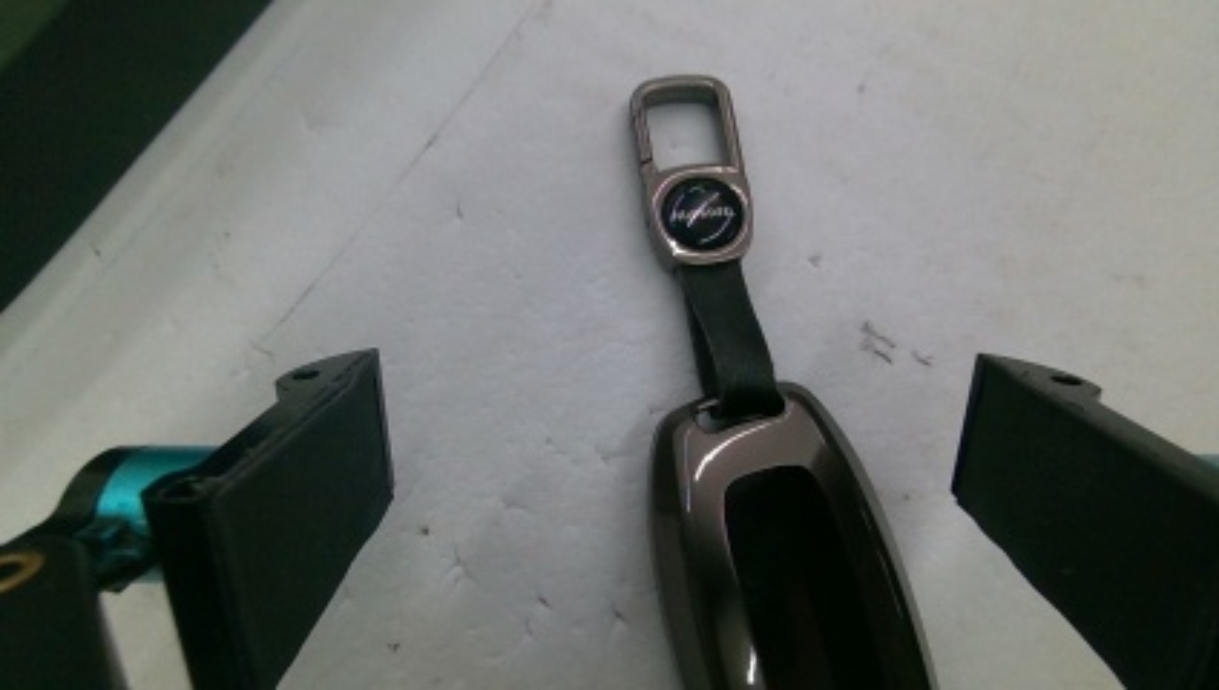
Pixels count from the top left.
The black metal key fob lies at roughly 10.1 cm from the camera.
